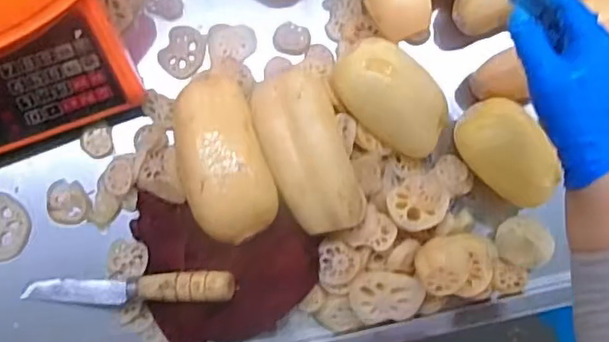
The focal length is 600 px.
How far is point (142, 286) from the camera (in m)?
0.55
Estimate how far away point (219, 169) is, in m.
0.53
